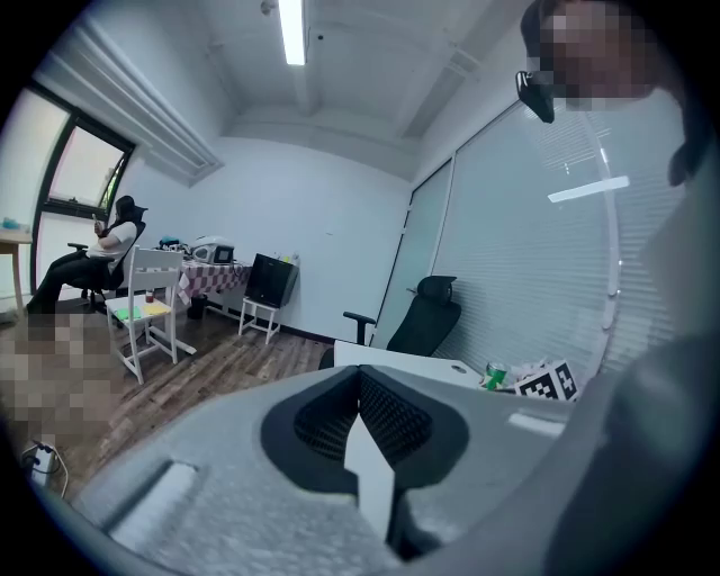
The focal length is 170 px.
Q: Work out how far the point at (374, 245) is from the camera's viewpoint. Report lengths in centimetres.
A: 221.1cm.
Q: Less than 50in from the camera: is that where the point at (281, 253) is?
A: Nope.
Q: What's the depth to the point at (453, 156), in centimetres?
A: 124.1cm.
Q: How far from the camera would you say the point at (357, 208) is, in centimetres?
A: 214.7cm.
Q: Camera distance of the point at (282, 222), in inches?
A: 80.3in.
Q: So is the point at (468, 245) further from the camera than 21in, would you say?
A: Yep.
